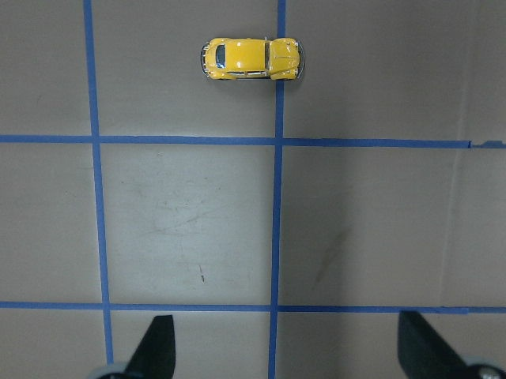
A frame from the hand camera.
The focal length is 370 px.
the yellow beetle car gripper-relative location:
Left 47 mm, up 180 mm, forward 288 mm.
